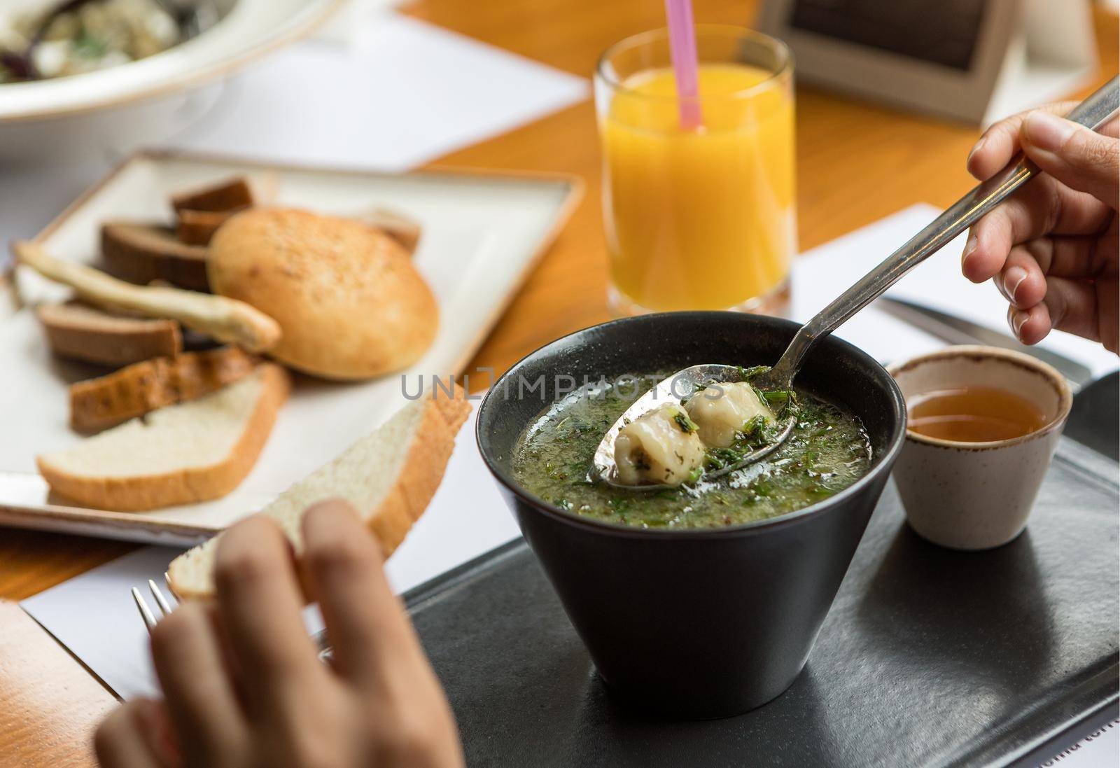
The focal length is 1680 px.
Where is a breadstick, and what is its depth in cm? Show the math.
Position in the image: (158, 301)
Edge pixels: (17, 256), (279, 337)
Span in pixels = sqrt((279 - 17)^2 + (337 - 256)^2) = 274 px
Real span: about 10.8 cm
Distance = focal length * real span / span in pixels = 1680 * 10.8 / 274 = 66.2 cm
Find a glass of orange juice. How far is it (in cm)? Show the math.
Position in the image: (698, 175)
Edge pixels: (698, 24), (700, 306)
Span in pixels = sqrt((700 - 698)^2 + (306 - 24)^2) = 282 px
Real span: about 11.3 cm
Distance = focal length * real span / span in pixels = 1680 * 11.3 / 282 = 67.3 cm
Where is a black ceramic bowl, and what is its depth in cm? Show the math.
Position in the image: (696, 577)
Edge pixels: (672, 316), (719, 715)
Span in pixels = sqrt((719 - 672)^2 + (715 - 316)^2) = 402 px
Real span: about 11.0 cm
Distance = focal length * real span / span in pixels = 1680 * 11.0 / 402 = 46.0 cm
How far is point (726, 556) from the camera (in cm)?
43.1
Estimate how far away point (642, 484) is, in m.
0.467
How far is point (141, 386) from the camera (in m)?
0.633
